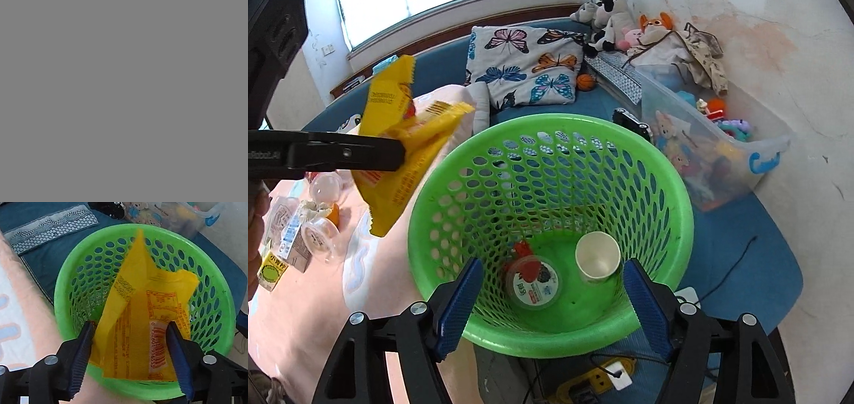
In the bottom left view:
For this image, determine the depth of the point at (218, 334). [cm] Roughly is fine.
Approximately 26 cm.
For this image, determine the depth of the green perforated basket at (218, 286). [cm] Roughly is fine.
Approximately 28 cm.
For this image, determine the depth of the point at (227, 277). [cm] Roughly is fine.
Approximately 70 cm.
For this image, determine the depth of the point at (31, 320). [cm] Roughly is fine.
Approximately 21 cm.
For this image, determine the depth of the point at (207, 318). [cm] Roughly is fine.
Approximately 30 cm.
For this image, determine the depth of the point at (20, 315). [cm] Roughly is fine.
Approximately 21 cm.
